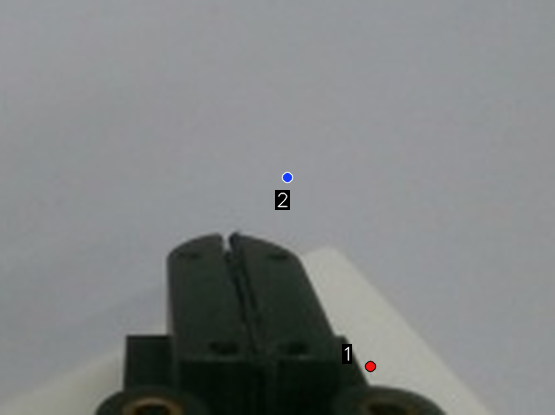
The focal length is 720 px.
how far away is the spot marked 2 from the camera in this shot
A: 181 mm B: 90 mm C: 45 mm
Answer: A
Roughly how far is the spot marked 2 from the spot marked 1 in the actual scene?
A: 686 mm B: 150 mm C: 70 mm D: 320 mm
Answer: C
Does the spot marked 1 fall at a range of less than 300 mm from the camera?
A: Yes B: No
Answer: A
